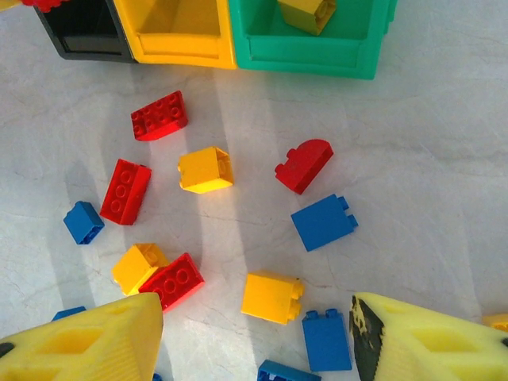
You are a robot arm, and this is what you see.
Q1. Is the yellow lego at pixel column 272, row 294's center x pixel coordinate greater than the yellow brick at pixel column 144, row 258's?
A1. yes

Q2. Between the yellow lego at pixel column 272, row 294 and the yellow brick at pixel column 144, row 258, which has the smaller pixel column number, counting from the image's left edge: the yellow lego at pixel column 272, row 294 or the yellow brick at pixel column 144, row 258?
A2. the yellow brick

